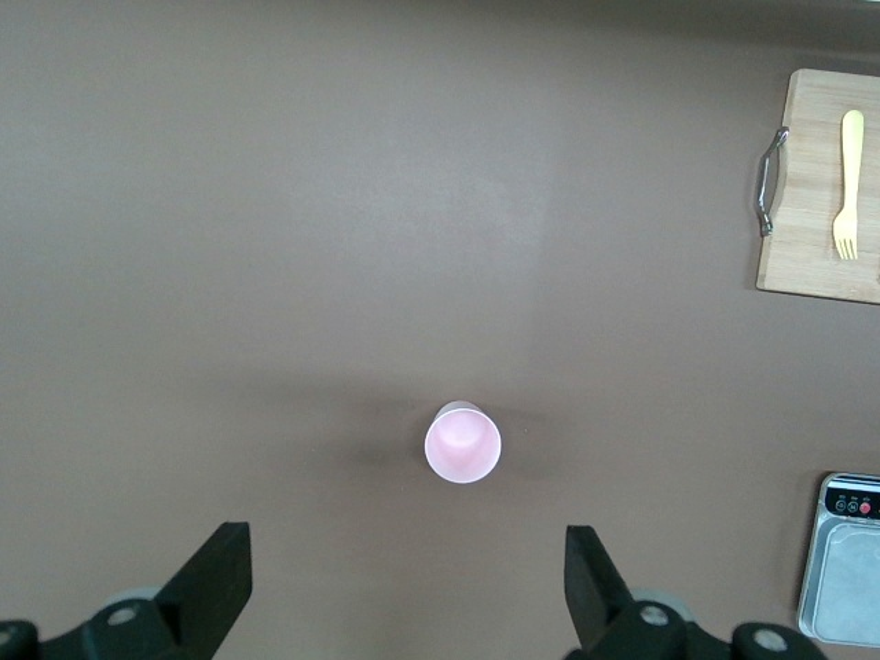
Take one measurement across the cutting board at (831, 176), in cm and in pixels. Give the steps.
True span: about 24.3 cm
Opposite edges: (817, 296), (844, 74)
Span in pixels = sqrt((844 - 817)^2 + (296 - 74)^2) = 224 px
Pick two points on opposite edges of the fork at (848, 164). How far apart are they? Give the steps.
True span: about 16.1 cm
Opposite edges: (844, 259), (851, 110)
Span in pixels = sqrt((851 - 844)^2 + (259 - 110)^2) = 149 px
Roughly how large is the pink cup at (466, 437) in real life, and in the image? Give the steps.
True span: about 8.1 cm
Opposite edges: (446, 479), (480, 410)
Span in pixels = sqrt((480 - 446)^2 + (479 - 410)^2) = 77 px
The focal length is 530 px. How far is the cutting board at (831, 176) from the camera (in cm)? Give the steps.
Depth = focal length * true span / span in pixels = 530 * 24.3 / 224 = 57.5 cm
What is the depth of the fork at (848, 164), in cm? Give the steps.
Depth = focal length * true span / span in pixels = 530 * 16.1 / 149 = 57.3 cm
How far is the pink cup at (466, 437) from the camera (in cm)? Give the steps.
Depth = focal length * true span / span in pixels = 530 * 8.1 / 77 = 55.8 cm
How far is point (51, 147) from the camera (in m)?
0.568
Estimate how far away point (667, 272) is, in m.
0.599
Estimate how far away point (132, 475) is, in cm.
60.9
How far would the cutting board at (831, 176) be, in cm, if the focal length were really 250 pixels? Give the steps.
Depth = focal length * true span / span in pixels = 250 * 24.3 / 224 = 27.1 cm
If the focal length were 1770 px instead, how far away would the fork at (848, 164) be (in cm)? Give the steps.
Depth = focal length * true span / span in pixels = 1770 * 16.1 / 149 = 191.3 cm
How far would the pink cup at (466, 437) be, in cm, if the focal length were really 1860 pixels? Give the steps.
Depth = focal length * true span / span in pixels = 1860 * 8.1 / 77 = 195.7 cm
